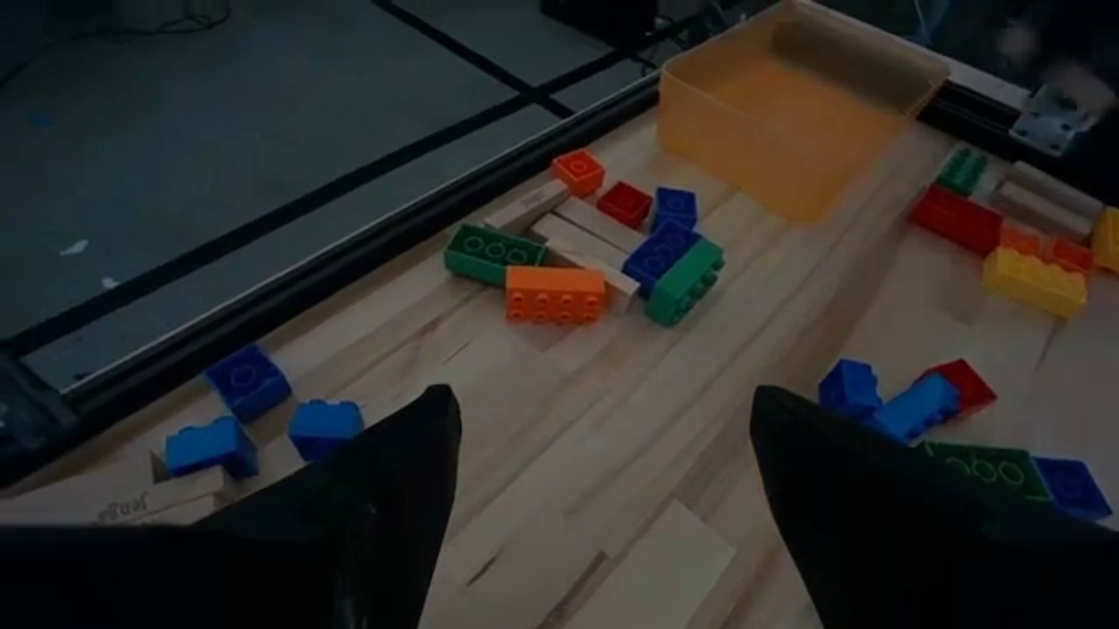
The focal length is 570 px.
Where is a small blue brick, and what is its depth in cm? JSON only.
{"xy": [327, 425], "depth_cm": 29.0}
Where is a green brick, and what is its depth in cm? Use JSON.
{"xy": [483, 250], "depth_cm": 39.6}
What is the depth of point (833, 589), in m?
0.082
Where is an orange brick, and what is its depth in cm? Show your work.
Pixel: (556, 296)
Endpoints: (506, 294), (605, 294)
Size in pixels = 605 − 506 = 99 px
Real size ≈ 6.4 cm
Distance = focal length × real size ÷ size in pixels = 570 × 6.4 ÷ 99 = 36.8 cm
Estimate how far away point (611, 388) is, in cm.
36.0
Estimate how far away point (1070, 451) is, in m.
0.364
